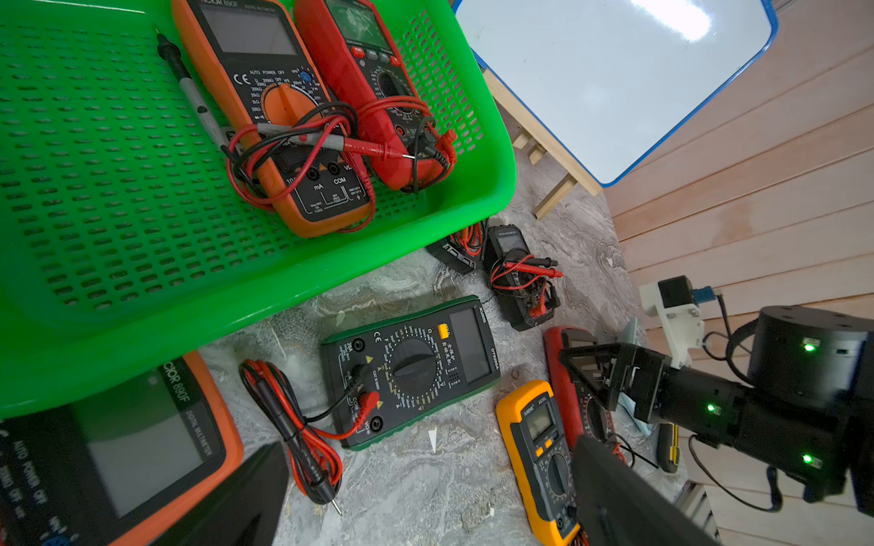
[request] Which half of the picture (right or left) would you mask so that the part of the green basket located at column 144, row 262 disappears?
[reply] Left.
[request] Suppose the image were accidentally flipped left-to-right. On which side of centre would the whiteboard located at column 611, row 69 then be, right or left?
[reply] Left.
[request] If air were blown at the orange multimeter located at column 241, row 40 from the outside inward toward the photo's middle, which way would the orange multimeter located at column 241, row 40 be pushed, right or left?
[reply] Right.
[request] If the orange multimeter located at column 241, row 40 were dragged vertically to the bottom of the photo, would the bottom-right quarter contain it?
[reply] No.
